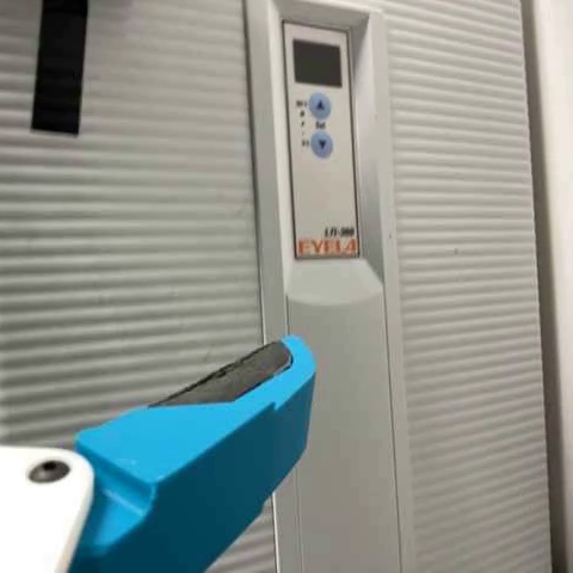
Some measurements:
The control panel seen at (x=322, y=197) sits 207 mm from the camera.
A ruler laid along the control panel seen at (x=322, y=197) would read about 88 mm.
